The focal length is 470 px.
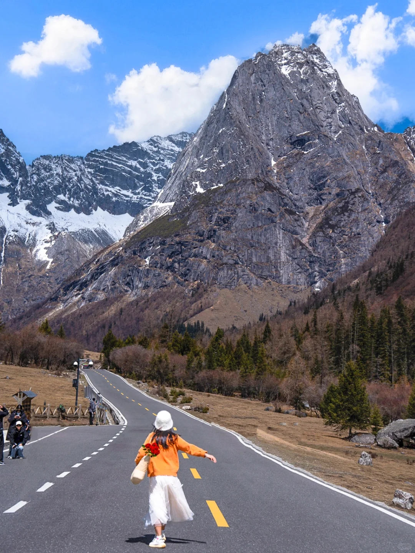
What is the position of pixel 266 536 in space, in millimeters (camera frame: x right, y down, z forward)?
(901, 3943, 7109)

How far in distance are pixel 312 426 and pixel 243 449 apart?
126 ft

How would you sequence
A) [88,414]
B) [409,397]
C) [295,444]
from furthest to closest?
[409,397]
[88,414]
[295,444]

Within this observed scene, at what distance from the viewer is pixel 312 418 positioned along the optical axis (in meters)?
67.6

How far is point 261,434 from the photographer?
3469cm

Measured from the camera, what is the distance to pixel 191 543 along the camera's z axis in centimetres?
654

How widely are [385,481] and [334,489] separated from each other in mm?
7053

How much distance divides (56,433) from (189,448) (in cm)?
2076

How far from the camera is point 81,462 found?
47.7 ft

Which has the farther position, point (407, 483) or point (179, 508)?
point (407, 483)

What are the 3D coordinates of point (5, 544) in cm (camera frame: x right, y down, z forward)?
(-262, 347, 606)

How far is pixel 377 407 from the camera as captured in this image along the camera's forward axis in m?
58.3

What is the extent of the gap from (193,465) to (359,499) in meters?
6.24

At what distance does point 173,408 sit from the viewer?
53.5m

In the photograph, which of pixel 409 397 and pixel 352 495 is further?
pixel 409 397

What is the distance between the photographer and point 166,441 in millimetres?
6984

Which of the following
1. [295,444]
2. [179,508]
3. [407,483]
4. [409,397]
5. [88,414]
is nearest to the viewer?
[179,508]

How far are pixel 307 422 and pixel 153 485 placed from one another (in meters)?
57.8

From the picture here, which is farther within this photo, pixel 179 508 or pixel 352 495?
pixel 352 495

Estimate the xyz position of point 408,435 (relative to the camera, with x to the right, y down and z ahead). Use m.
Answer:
(18.23, 14.40, 42.47)

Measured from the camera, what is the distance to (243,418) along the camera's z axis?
5534 centimetres

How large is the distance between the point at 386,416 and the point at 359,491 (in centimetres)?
5736

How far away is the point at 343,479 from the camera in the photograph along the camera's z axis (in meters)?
15.3
